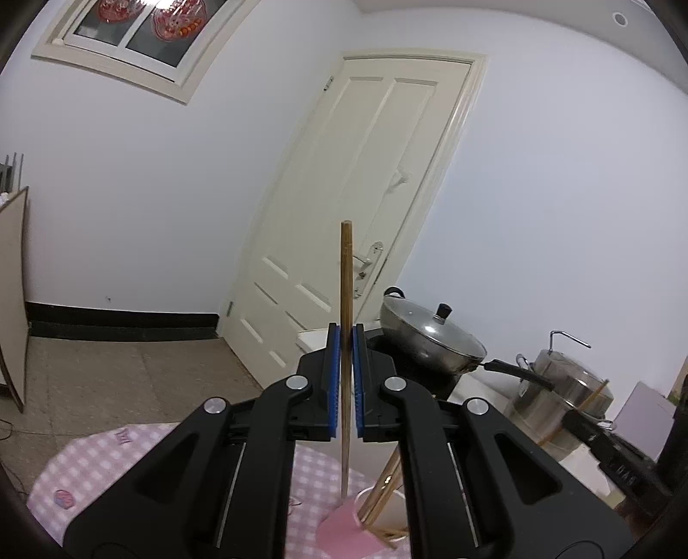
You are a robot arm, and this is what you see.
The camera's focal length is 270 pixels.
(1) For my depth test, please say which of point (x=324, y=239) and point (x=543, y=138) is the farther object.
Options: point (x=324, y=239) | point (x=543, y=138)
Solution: point (x=324, y=239)
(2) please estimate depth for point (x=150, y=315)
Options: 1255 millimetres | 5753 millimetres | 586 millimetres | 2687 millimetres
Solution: 1255 millimetres
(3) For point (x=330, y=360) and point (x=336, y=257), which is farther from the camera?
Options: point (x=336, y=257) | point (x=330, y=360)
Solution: point (x=336, y=257)
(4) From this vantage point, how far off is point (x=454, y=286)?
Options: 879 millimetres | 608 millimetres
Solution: 879 millimetres
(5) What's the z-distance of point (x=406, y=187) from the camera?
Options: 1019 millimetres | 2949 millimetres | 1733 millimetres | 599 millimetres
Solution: 1019 millimetres
